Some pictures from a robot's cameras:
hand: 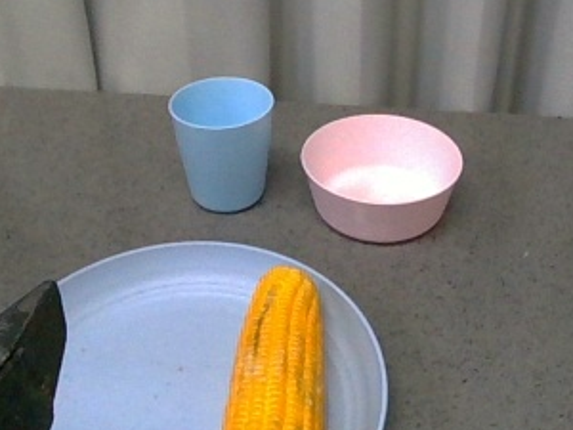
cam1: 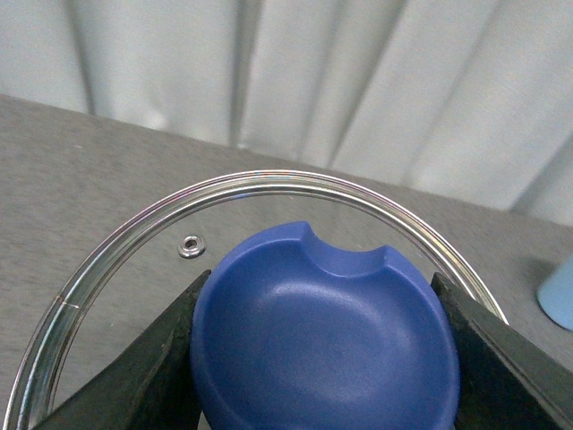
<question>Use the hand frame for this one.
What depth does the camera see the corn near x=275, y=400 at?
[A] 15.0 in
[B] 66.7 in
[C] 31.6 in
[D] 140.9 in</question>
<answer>A</answer>
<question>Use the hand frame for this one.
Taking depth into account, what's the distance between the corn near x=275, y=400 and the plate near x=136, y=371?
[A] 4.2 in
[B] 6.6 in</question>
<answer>A</answer>
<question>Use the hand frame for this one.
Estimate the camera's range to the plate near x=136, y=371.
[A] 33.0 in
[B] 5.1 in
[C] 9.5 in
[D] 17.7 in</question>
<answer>D</answer>
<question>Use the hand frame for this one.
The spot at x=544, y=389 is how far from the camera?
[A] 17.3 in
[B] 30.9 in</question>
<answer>A</answer>
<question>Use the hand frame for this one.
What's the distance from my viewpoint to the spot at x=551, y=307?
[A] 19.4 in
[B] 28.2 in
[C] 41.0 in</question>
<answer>A</answer>
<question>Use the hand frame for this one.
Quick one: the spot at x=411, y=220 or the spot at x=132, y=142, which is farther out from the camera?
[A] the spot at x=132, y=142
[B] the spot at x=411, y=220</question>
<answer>A</answer>
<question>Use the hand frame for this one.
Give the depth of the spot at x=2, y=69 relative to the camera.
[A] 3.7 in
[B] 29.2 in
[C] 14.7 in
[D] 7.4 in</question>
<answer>B</answer>
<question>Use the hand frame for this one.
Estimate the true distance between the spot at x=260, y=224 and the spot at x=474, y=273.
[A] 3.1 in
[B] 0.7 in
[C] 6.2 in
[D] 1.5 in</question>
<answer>C</answer>
